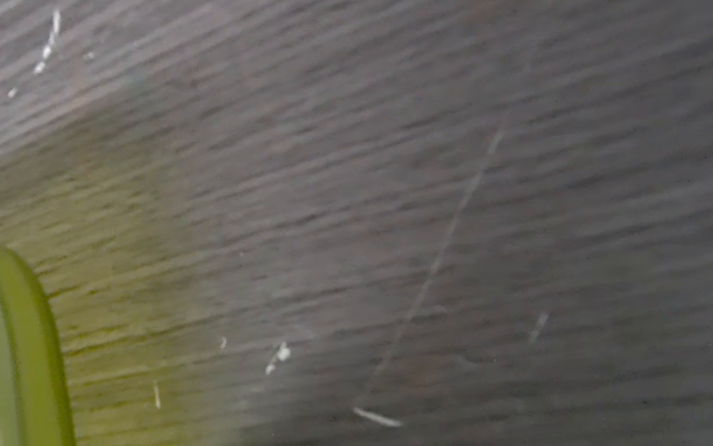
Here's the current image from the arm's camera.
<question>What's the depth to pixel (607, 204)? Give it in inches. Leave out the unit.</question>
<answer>3.5</answer>
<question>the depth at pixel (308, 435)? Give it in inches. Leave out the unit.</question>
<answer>3.9</answer>
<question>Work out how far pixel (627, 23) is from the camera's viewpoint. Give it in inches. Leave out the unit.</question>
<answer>3.5</answer>
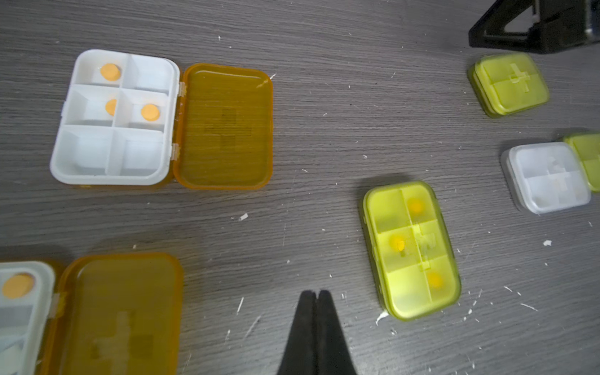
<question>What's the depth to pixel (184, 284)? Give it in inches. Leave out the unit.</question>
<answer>6.7</answer>
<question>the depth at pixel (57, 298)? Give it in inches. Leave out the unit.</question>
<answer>5.9</answer>
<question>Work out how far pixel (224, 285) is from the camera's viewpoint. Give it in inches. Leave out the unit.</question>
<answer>7.0</answer>
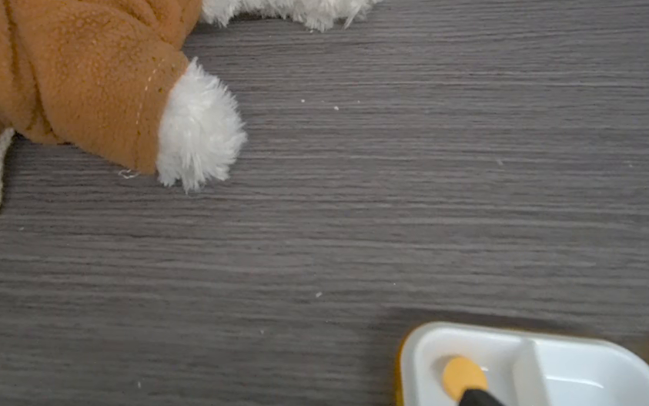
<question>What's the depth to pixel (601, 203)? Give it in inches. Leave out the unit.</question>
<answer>8.7</answer>
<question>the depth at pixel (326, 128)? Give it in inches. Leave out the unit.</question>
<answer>9.0</answer>
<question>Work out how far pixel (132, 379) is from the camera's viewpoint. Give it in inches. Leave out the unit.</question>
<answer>6.3</answer>
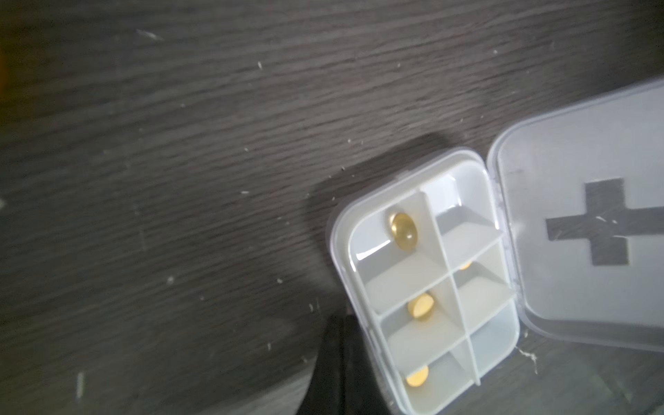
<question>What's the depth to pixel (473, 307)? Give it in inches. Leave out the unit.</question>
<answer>3.5</answer>
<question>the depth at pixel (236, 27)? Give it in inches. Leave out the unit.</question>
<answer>2.8</answer>
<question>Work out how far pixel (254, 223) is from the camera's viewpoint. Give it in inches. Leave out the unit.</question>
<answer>3.2</answer>
